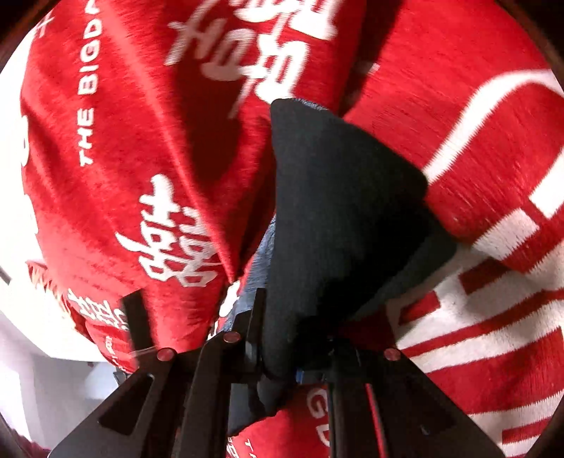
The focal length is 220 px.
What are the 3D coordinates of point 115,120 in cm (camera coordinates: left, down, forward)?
(20.1, -14.9, 18.3)

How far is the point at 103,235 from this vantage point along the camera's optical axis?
0.28m

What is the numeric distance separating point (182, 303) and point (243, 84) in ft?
1.27

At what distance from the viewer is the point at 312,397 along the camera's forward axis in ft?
0.56

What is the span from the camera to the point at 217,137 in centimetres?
18.4

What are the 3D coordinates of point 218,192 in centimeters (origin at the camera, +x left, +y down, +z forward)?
(6.2, -5.0, 22.0)

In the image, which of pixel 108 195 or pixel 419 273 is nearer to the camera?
pixel 419 273

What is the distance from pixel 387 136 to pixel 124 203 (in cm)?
32.3

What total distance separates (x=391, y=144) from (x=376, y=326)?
5.32 inches

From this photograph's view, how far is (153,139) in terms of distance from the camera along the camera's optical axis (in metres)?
0.21

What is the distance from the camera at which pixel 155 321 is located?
442 millimetres

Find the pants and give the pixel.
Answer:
(335, 218)

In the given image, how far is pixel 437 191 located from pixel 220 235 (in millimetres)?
230

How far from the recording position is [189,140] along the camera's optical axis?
175mm

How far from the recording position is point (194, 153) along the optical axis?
18.5 centimetres

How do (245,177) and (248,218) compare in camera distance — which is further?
(248,218)

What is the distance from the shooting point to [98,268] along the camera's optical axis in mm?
327

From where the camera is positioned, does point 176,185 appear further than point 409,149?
Yes
